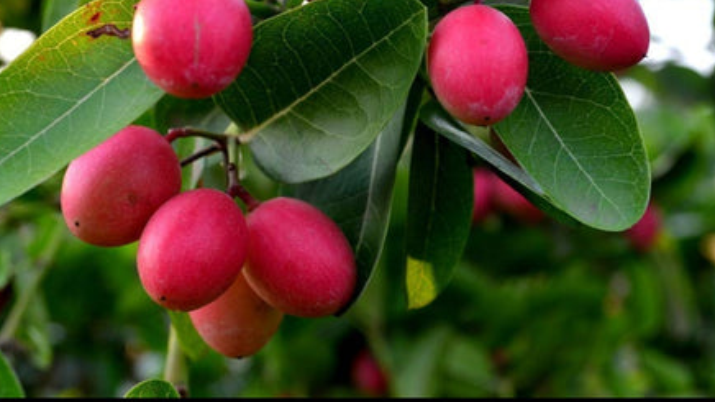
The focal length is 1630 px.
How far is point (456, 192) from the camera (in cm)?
31.1
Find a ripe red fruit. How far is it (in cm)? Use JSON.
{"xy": [192, 33], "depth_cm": 24.9}
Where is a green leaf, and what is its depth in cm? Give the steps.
Pixel: (574, 143)
Opposite edges: (504, 7), (627, 227)
Apparent span = √((627 - 504)² + (227 - 7)²) = 252 px
Physical span ≈ 4.4 cm
Depth = focal length · physical span / apparent span = 1630 · 4.4 / 252 = 28.5 cm
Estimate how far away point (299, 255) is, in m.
0.277
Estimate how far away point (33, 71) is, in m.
0.273
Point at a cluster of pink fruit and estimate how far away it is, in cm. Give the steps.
Pixel: (209, 243)
Opposite edges: (68, 171), (340, 309)
Apparent span = √((340 - 68)² + (309 - 171)²) = 305 px
Physical span ≈ 5.2 cm
Depth = focal length · physical span / apparent span = 1630 · 5.2 / 305 = 27.8 cm
